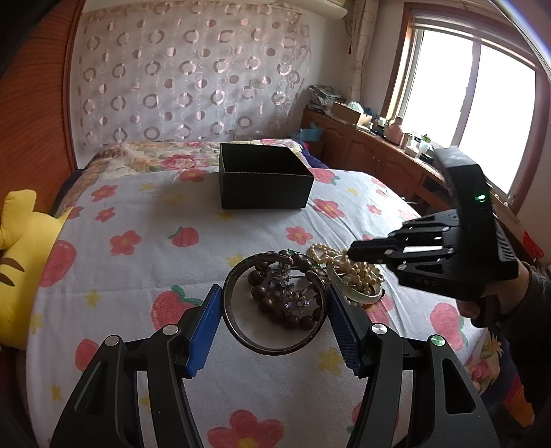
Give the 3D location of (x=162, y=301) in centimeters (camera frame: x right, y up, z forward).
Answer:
(-10.3, -6.1, 16.6)

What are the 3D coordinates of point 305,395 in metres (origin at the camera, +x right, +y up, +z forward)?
(0.024, -0.124, 0.128)

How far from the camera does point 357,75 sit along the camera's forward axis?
1578 millimetres

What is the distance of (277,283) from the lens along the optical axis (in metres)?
0.187

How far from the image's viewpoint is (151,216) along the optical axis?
0.819ft

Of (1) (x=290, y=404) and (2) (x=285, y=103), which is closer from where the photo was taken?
(1) (x=290, y=404)

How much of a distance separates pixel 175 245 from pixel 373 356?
21.9 centimetres

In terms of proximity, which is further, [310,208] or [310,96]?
[310,96]

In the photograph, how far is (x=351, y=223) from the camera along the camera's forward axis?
0.318 metres

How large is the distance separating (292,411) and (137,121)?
2.155m

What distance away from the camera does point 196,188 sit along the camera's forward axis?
317 millimetres

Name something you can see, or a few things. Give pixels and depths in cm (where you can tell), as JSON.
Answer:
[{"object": "yellow plush toy", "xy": [20, 248]}, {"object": "pale green bangle", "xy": [354, 293]}, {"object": "flowered bedspread", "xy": [137, 261], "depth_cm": 19.2}, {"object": "open black box", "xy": [262, 179], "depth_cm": 26.7}, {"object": "dark metal bangle", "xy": [272, 309]}]

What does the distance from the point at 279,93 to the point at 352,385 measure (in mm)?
2264

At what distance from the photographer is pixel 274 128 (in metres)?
2.033

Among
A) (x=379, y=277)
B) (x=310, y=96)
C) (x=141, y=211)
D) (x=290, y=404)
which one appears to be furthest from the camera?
(x=310, y=96)

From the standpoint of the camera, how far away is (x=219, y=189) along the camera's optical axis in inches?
12.83

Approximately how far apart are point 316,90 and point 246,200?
7.218 ft

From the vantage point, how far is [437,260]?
138 mm
